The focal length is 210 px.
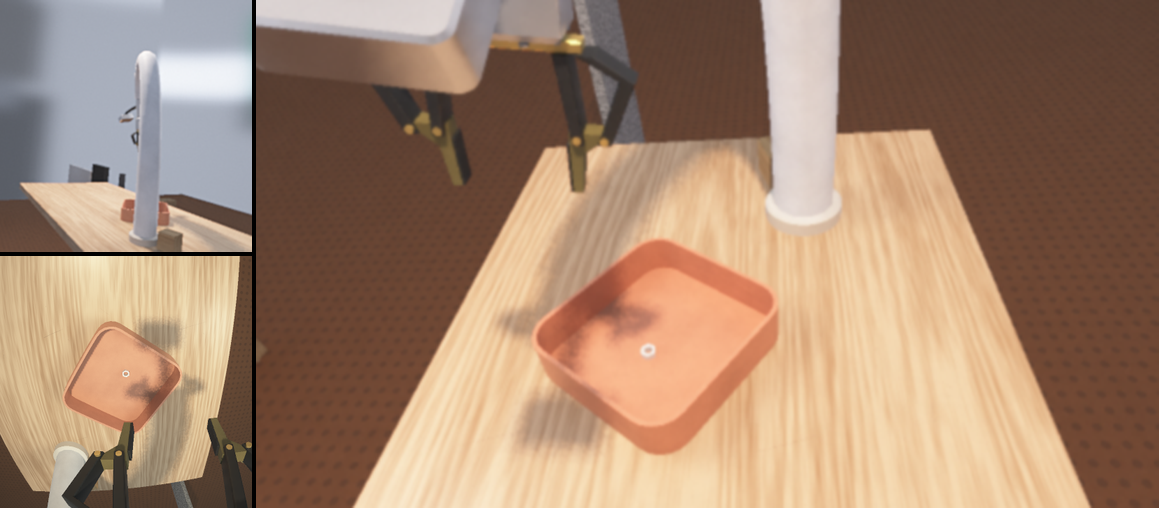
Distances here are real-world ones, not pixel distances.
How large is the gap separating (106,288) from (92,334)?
8.8 centimetres

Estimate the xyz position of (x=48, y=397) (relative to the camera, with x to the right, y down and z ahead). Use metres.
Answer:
(-0.168, 0.033, 0.436)

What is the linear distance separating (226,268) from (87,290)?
0.26 meters

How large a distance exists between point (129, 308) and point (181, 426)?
12.02 inches

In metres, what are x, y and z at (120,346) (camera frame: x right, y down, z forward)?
(-0.010, -0.066, 0.390)

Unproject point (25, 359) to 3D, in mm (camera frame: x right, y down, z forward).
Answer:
(-204, -45, 392)

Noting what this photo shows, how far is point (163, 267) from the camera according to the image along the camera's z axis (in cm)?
32.6

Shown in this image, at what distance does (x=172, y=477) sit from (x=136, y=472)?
120 millimetres

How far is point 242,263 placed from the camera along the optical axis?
1.10 m

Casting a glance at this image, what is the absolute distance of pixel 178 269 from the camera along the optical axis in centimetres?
32.8

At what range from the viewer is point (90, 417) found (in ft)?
1.35

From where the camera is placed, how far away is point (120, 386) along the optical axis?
42.9cm

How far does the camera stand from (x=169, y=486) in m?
2.15

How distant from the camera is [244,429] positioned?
5.973 feet

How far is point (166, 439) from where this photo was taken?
1.683 ft

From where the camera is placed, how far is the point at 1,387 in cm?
41.8
